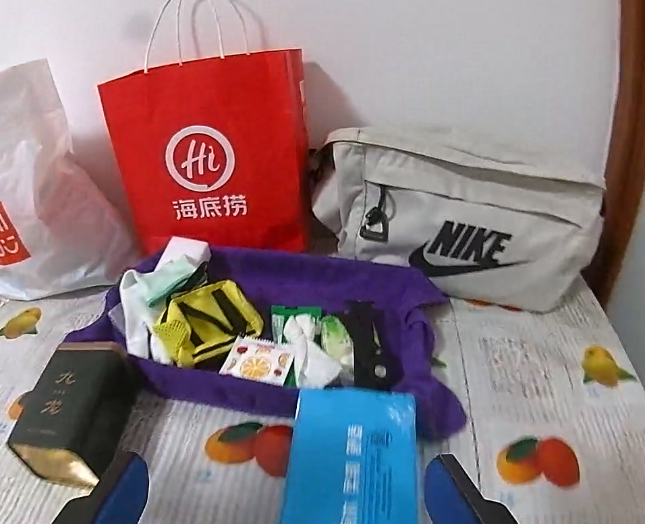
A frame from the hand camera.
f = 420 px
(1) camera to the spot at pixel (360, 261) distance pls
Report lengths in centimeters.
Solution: about 49.1 centimeters
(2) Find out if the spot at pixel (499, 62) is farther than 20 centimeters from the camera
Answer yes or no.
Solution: yes
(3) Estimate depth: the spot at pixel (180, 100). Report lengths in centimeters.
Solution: about 43.5 centimeters
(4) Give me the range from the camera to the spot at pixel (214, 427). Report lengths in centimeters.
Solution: about 33.1 centimeters
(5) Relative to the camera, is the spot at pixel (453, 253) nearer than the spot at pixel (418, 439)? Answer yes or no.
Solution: no
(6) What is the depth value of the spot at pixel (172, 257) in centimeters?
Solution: about 47.7 centimeters
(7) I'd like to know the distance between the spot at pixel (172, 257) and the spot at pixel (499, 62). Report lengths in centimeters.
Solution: about 51.8 centimeters
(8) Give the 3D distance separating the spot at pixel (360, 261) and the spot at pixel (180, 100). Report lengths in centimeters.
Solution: about 28.2 centimeters
